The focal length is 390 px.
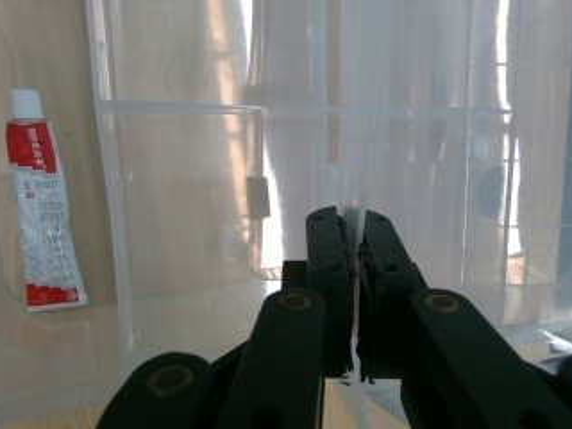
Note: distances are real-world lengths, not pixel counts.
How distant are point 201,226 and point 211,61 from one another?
102mm

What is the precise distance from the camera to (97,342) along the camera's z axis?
0.252 metres

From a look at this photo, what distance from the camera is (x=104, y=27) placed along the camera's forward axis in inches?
8.53

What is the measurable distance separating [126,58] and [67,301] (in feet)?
0.475

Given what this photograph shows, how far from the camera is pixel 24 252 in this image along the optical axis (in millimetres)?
222

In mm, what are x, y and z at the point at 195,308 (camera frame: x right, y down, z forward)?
(-59, 62, 260)

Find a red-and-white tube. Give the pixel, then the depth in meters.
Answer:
[40,201], 0.214 meters

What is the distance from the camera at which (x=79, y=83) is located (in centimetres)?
21.9

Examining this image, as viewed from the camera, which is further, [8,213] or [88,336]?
[88,336]

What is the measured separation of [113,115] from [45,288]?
0.106 meters

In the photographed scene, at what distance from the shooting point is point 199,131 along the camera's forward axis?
245 mm

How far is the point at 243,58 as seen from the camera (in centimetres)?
24.2

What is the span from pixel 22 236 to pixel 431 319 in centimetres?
22.7

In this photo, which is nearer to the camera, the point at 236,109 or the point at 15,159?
the point at 15,159

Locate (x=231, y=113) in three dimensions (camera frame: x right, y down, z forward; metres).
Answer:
(-0.034, -0.064, 0.247)

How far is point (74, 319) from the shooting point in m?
0.245

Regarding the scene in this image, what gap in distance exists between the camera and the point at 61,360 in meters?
0.247

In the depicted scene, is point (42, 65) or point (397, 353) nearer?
point (397, 353)
